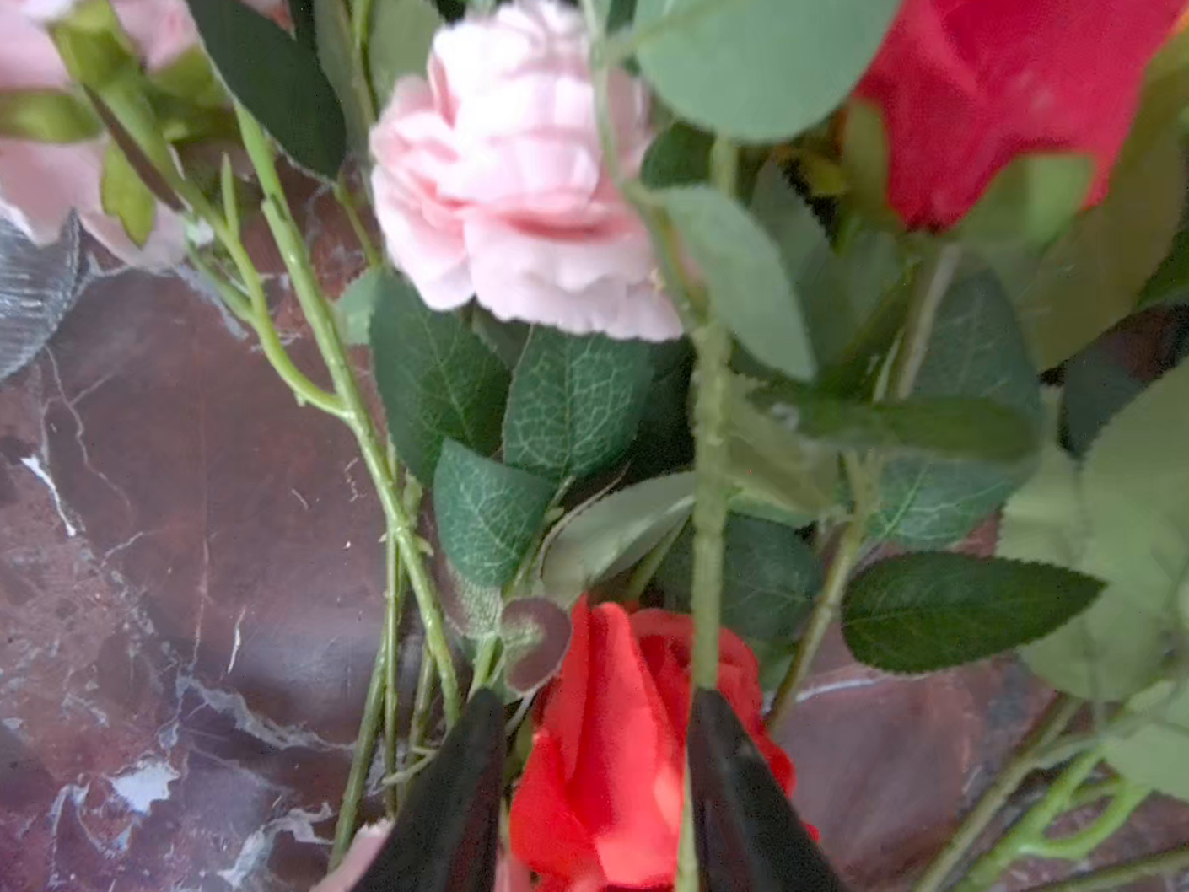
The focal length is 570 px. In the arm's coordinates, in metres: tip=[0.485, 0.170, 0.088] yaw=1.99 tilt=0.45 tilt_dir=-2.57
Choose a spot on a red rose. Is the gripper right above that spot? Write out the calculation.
Red rose: at (596, 816)
Where the gripper would land: (593, 631)
Offset right in the picture ≈ 0.001 m
Offset up in the picture ≈ -0.027 m
Picture right, in the arm's axes = (cos(yaw), sin(yaw)) = (cos(1.99), sin(1.99)) = (-0.407, 0.913)
Picture up, in the arm's axes = (-sin(yaw), cos(yaw)) = (-0.913, -0.407)
Move = offset right · picture right + offset up · picture up = 0.001 · (-0.407, 0.913) + (-0.027) · (-0.913, -0.407) = (0.024, 0.012) m
Goal = tip + move = (0.485, 0.170) + (0.024, 0.012) = (0.509, 0.182) m
Distance to move = √(0.024² + 0.012²) = 0.027 m
Lined up (within 0.02 m)? 0.027 ≥ 0.02, so no
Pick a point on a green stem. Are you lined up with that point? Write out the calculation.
Green stem: at (1062, 711)
Where the gripper would land: (593, 631)
Offset right in the picture ≈ 0.120 m
Offset up in the picture ≈ -0.028 m
Picture right, in the arm's axes = (cos(yaw), sin(yaw)) = (cos(1.99), sin(1.99)) = (-0.407, 0.913)
Picture up, in the arm's axes = (-sin(yaw), cos(yaw)) = (-0.913, -0.407)
Move = offset right · picture right + offset up · picture up = 0.120 · (-0.407, 0.913) + (-0.028) · (-0.913, -0.407) = (-0.023, 0.121) m
Goal = tip + move = (0.485, 0.170) + (-0.023, 0.121) = (0.462, 0.291) m
Distance to move = √((-0.023)² + 0.121²) = 0.123 m
Lined up (within 0.02 m)? 0.123 ≥ 0.02, so no
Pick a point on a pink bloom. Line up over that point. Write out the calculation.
Pink bloom: at (512, 226)
Where the gripper would land: (593, 631)
Offset right in the picture ≈ -0.012 m
Offset up in the picture ≈ 0.076 m
Picture right, in the arm's axes = (cos(yaw), sin(yaw)) = (cos(1.99), sin(1.99)) = (-0.407, 0.913)
Picture up, in the arm's axes = (-sin(yaw), cos(yaw)) = (-0.913, -0.407)
Move = offset right · picture right + offset up · picture up = -0.012 · (-0.407, 0.913) + 0.076 · (-0.913, -0.407) = (-0.065, -0.042) m
Goal = tip + move = (0.485, 0.170) + (-0.065, -0.042) = (0.420, 0.128) m
Distance to move = √((-0.065)² + (-0.042)²) = 0.077 m
Lined up before the move (within 0.02 m)? 0.077 ≥ 0.02, so no
